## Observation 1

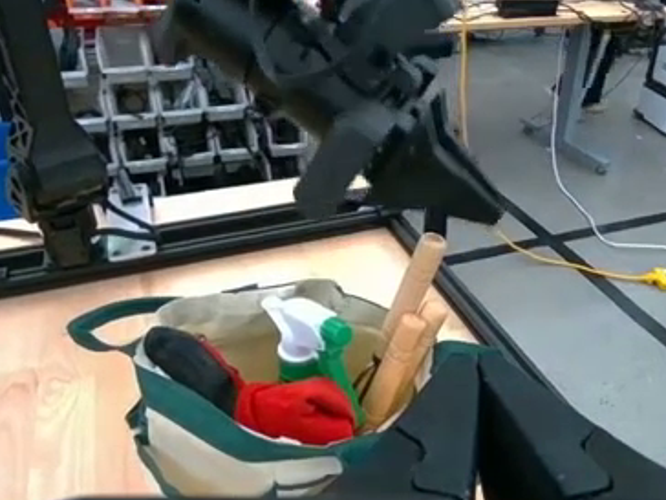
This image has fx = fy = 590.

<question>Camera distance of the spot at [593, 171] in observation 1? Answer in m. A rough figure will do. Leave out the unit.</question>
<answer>2.9</answer>
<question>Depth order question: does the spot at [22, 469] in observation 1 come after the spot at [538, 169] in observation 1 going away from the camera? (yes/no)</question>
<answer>No.</answer>
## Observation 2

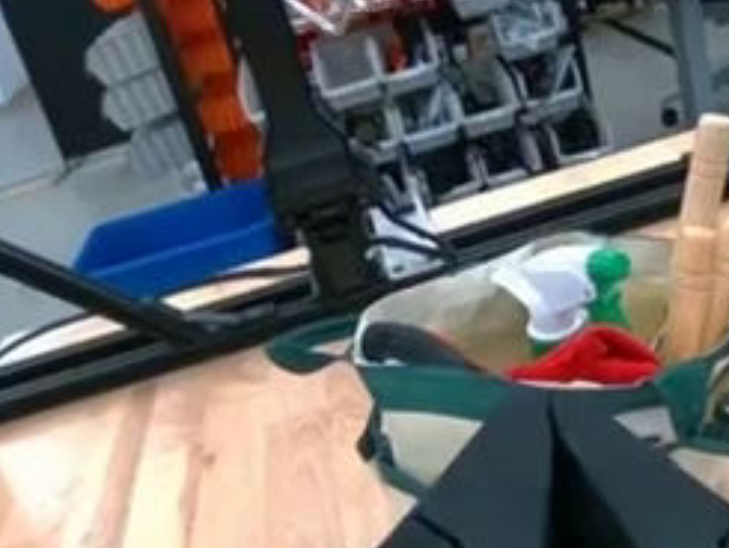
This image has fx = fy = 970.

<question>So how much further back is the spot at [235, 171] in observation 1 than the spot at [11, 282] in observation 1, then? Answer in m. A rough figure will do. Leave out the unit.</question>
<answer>1.8</answer>
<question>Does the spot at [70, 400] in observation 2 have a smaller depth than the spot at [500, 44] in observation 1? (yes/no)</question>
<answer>Yes.</answer>
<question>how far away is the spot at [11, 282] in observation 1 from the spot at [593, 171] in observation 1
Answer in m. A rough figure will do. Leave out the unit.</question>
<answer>2.9</answer>
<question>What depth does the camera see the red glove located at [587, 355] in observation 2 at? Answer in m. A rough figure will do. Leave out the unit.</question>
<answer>0.4</answer>
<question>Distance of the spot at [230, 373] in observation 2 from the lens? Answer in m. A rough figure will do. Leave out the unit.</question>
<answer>0.8</answer>
